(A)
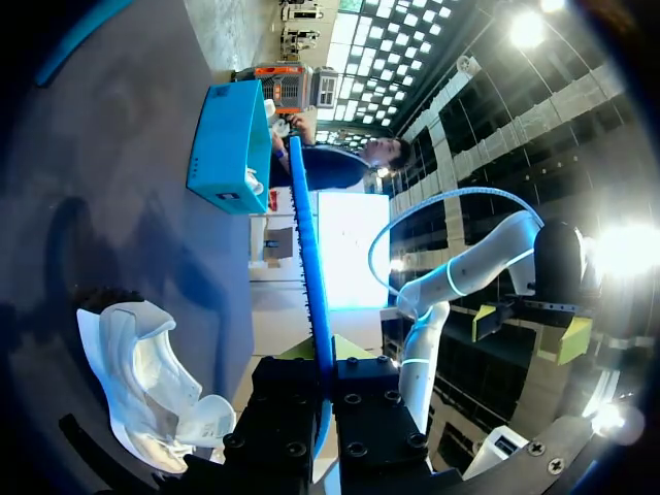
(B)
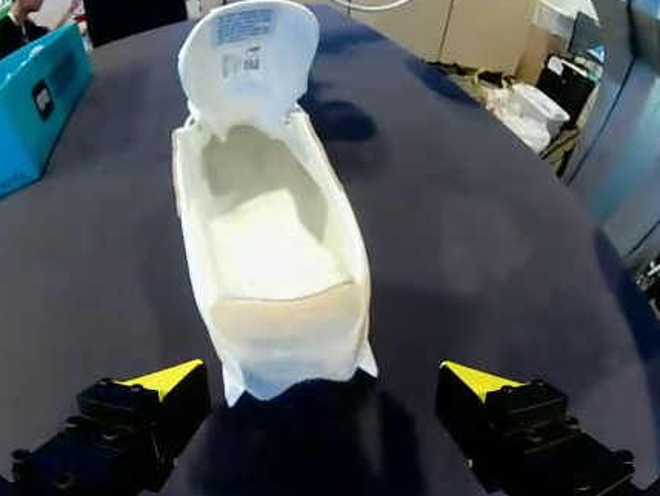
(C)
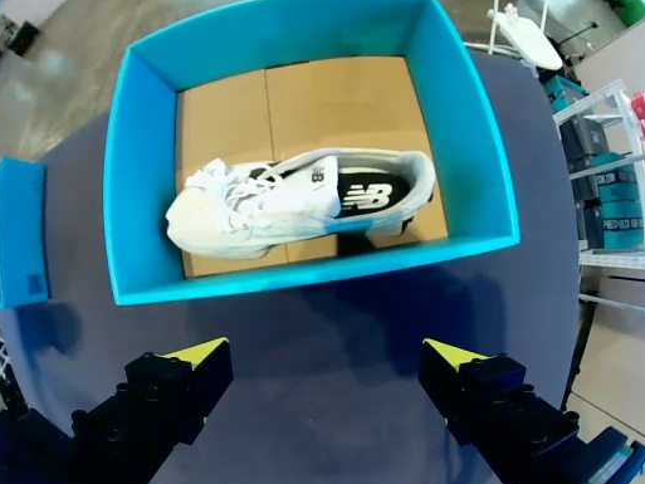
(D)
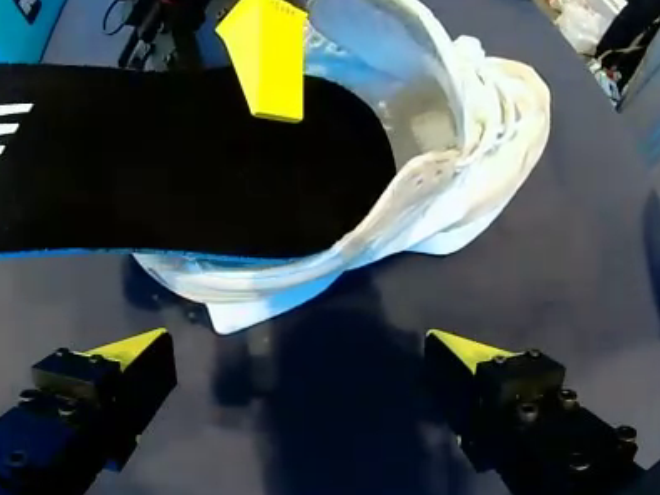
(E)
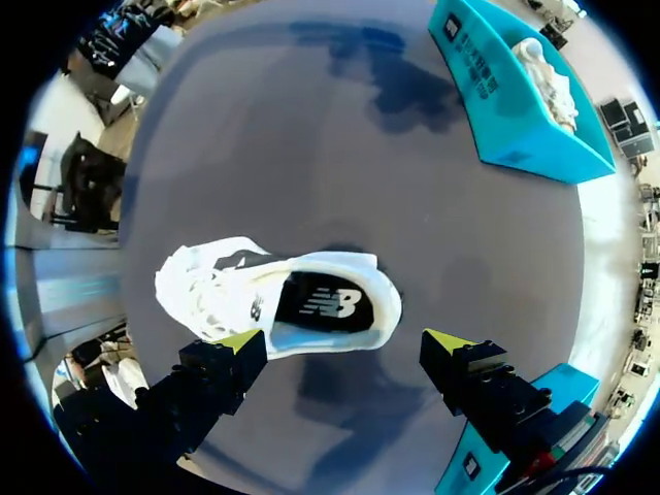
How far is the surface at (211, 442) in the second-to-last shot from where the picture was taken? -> ~0.19 m.
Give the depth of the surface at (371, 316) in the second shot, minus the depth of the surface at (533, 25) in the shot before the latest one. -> -0.08 m.
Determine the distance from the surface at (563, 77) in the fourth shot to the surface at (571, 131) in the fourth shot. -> ~0.07 m.
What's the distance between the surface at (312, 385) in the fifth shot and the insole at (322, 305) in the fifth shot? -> ~0.13 m.
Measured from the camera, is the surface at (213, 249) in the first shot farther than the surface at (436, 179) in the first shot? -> No.
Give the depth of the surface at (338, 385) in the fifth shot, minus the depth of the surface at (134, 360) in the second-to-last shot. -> 0.18 m.
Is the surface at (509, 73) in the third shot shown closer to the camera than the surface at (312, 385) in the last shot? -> No.
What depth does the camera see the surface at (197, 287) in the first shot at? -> ~0.45 m.
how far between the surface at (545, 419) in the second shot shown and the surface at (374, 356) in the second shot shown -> ~0.15 m.
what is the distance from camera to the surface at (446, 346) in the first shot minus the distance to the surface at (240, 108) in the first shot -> ~4.44 m.
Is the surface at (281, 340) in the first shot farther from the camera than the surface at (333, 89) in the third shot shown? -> Yes.
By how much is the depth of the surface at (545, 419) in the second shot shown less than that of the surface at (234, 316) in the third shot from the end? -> 0.27 m.
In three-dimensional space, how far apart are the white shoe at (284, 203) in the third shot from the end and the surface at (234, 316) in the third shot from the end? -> ~0.19 m.
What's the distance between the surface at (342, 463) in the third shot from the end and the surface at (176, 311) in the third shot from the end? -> ~0.36 m.
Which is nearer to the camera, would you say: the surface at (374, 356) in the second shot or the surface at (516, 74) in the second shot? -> The surface at (374, 356) in the second shot.
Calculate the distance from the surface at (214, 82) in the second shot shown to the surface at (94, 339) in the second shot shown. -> ~0.20 m.
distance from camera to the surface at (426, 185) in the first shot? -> ~5.37 m.
